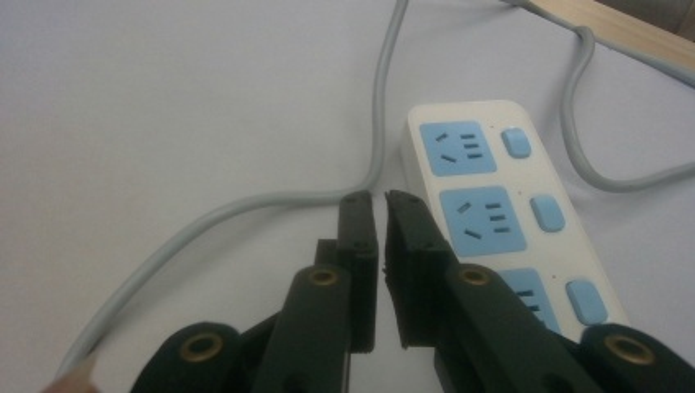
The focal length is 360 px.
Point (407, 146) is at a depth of 0.197 metres.
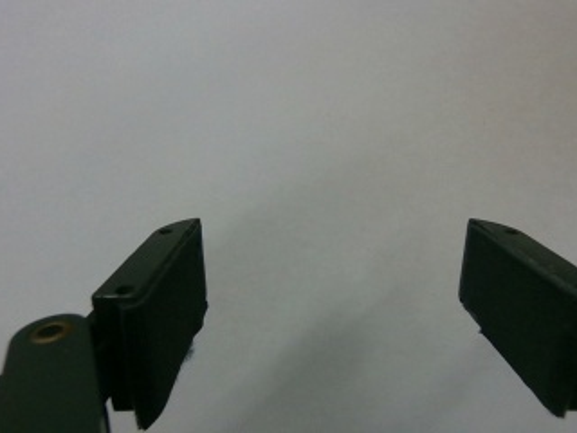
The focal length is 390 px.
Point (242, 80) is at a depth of 0.246 metres.
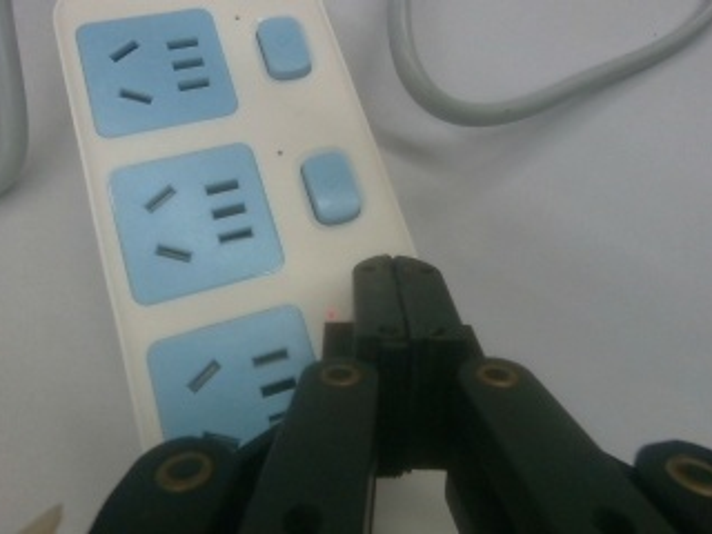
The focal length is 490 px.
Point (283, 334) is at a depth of 0.105 metres.
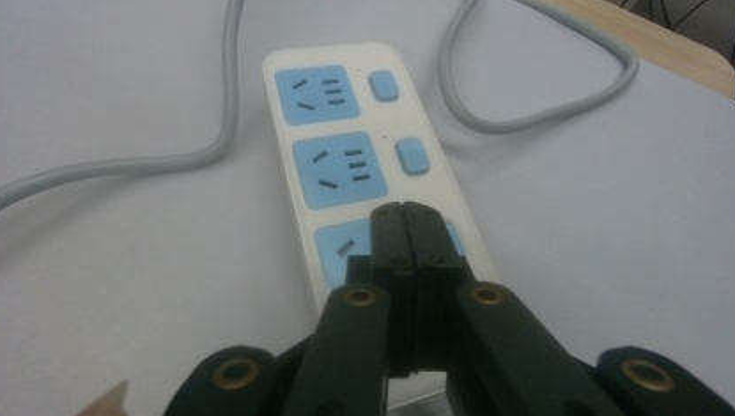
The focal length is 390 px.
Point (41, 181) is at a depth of 0.152 metres.
